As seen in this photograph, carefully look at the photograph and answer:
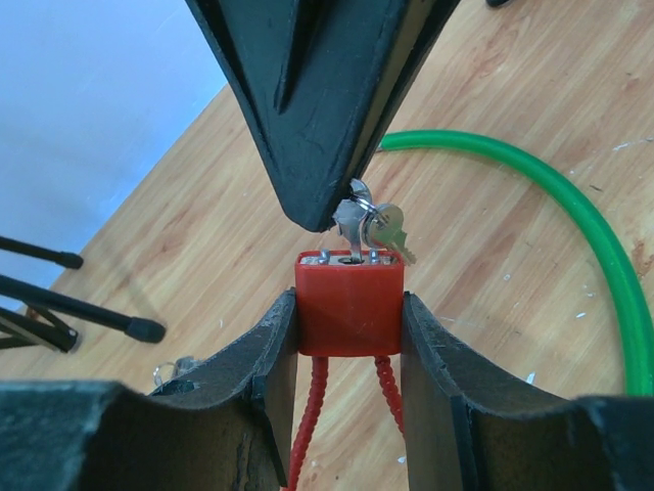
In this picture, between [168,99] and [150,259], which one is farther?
[168,99]

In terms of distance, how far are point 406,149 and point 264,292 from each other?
5.67 inches

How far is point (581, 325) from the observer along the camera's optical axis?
0.622 ft

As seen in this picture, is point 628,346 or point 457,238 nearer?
point 628,346

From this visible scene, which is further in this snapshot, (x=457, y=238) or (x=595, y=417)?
(x=457, y=238)

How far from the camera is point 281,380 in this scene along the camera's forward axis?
0.310 feet

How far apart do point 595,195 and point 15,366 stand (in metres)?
0.56

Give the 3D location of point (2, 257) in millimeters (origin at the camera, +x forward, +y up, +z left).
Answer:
(512, -13, 359)

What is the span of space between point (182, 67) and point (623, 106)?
48.0cm

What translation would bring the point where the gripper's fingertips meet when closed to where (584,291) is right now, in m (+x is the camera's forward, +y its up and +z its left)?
(0.047, -0.002, -0.110)

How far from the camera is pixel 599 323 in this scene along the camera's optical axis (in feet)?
0.61

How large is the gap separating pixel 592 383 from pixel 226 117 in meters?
0.45

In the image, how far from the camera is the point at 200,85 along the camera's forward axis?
564 mm

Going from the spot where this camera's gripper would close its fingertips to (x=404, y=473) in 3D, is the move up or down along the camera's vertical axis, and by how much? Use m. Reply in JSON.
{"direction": "down", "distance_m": 0.088}

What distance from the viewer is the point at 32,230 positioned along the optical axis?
53.3 cm

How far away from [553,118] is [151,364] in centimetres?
33.6

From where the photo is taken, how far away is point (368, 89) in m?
0.10

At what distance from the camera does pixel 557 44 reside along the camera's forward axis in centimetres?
28.2

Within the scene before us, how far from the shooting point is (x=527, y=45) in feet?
0.97

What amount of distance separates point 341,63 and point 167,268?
0.35 meters

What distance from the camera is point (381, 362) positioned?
14.3 centimetres

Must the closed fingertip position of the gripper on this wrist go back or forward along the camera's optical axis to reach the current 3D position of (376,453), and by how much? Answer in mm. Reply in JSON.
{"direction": "forward", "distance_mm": 66}

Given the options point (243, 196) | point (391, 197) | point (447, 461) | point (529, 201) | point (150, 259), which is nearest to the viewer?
point (447, 461)

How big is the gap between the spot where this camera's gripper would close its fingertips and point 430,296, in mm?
106

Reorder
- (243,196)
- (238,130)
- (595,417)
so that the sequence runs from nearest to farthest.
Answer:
1. (595,417)
2. (243,196)
3. (238,130)

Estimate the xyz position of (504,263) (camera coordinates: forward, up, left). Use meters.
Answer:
(0.226, -0.009, -0.093)

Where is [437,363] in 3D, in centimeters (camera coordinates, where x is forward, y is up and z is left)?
(8.7, -2.4, -2.2)
